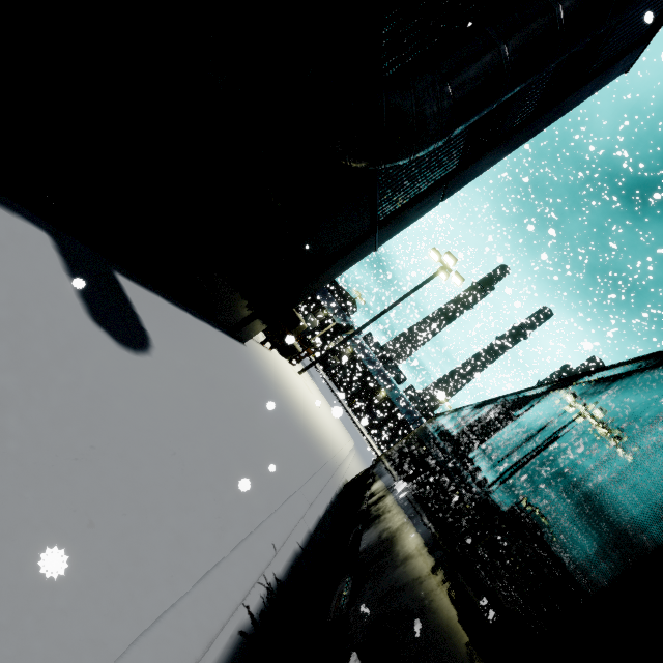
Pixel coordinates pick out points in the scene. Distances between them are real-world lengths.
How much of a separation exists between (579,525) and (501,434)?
212 centimetres

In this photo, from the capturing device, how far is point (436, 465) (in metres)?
3.98

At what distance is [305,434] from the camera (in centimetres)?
934

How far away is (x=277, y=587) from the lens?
148 inches

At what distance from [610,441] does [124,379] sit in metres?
3.91

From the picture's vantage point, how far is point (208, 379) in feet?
17.9

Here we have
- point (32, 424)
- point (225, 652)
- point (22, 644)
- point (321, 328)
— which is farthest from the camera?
point (321, 328)

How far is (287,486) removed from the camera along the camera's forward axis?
218 inches

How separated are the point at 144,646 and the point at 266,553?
185cm

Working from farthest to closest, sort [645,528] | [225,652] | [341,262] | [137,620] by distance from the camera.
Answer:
[341,262], [225,652], [137,620], [645,528]

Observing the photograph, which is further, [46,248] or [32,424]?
[46,248]

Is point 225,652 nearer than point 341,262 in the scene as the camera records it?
Yes

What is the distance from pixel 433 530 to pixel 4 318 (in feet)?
11.5

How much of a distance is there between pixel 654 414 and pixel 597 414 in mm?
499

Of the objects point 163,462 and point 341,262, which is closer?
point 163,462

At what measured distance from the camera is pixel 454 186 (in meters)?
9.84

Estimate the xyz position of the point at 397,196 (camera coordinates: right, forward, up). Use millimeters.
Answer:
(1725, 8695, 3546)

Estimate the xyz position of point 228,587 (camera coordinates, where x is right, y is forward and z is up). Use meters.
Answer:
(-0.85, 2.74, -2.12)

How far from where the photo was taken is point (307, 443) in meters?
8.83

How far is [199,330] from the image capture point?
674 centimetres

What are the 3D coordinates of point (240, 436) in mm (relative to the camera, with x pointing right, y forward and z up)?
(-1401, 5125, -1626)

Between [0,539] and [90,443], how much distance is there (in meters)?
0.91

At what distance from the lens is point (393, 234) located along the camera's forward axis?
9.97 metres
